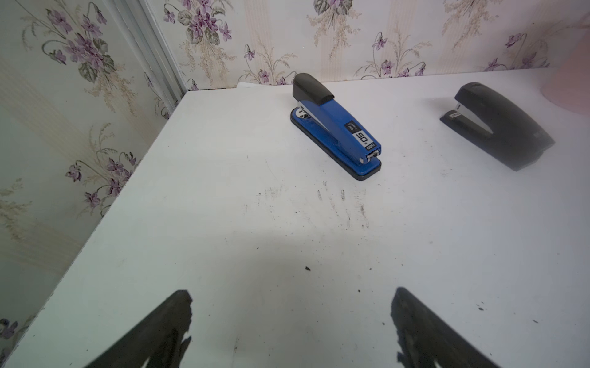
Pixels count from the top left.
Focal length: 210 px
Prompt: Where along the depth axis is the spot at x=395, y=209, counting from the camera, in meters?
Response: That's 0.210m.

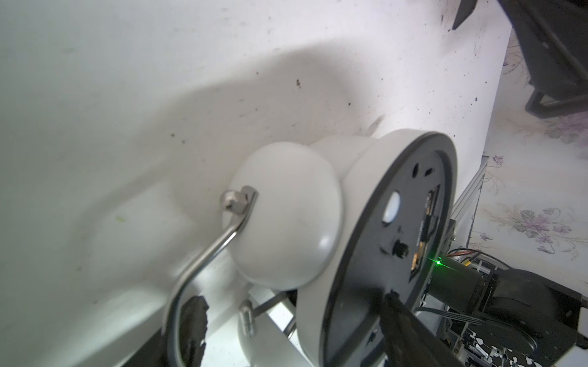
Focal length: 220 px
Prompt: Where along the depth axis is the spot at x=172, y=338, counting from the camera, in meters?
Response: That's 0.069m.

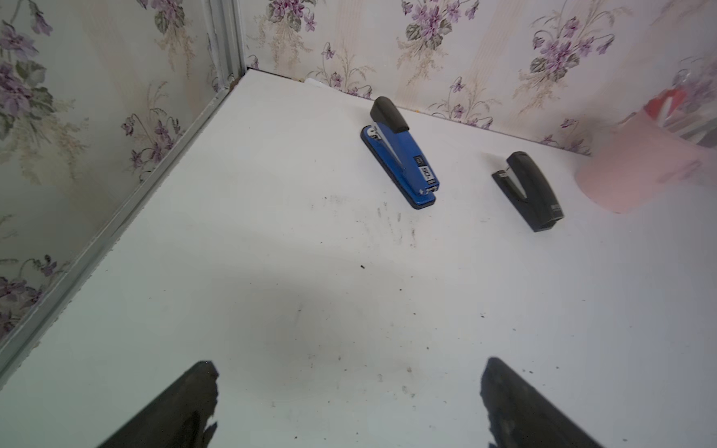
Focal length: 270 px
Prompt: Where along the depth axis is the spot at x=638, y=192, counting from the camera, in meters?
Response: That's 0.397m.

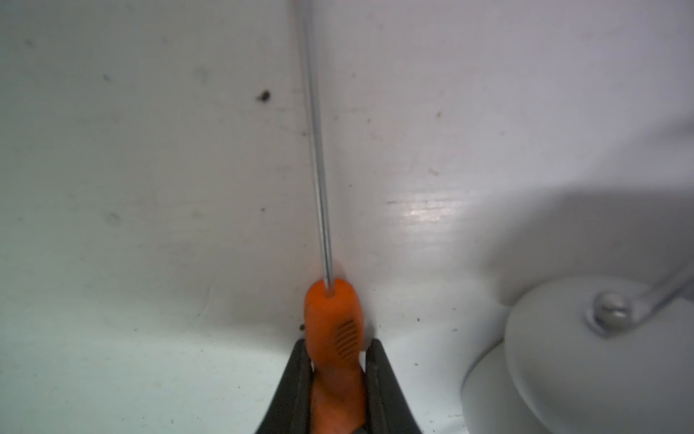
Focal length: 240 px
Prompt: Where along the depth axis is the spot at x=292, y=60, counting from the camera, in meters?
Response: That's 0.048m.

